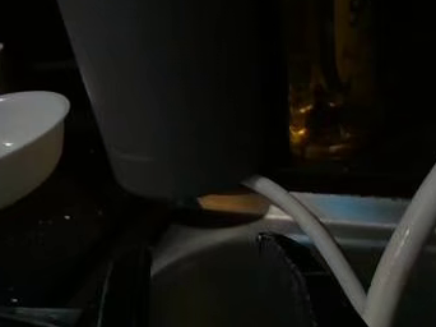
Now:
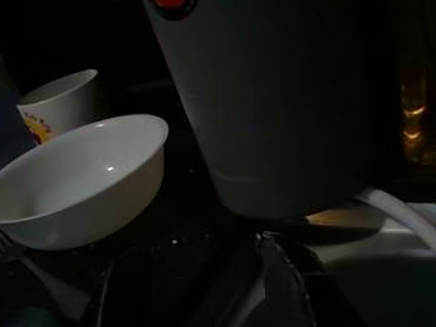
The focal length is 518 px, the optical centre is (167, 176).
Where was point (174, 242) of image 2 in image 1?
[66, 217]
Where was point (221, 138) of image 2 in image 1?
[119, 116]
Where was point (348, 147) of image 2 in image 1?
[239, 134]
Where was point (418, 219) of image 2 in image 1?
[298, 207]
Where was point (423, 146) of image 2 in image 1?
[307, 141]
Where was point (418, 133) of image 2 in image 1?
[304, 130]
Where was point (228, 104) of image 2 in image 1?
[127, 82]
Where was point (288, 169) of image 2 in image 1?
[181, 151]
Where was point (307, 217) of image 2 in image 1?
[199, 200]
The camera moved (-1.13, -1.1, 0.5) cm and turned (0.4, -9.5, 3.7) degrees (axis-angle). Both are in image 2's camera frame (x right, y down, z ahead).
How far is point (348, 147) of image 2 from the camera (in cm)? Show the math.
Match in image 1: (239, 134)
Lens distortion: small
Without the rotation = (239, 134) rotated by (-0.4, 9.5, -3.7) degrees = (326, 129)
Disparity in x = 326 - 348 = -22 px
Pixels from centre = 326 - 167 = 159 px
Depth = (focal length * move right - pixels from centre * move ahead) / disparity = (518 * (-1.13) - 159 * 0.5) / (-22) = (-585.34 - 79.5) / (-22) = -664.84 / (-22) = 30.2 cm
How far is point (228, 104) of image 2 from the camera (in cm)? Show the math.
Match in image 1: (127, 82)
Lens distortion: small
Without the rotation = (127, 82) rotated by (-0.4, 9.5, -3.7) degrees = (207, 86)
Disparity in x = 207 - 228 = -21 px
Pixels from centre = 207 - 167 = 40 px
Depth = (focal length * move right - pixels from centre * move ahead) / disparity = (518 * (-1.13) - 40 * 0.5) / (-21) = (-585.34 - 20) / (-21) = -605.34 / (-21) = 28.8 cm
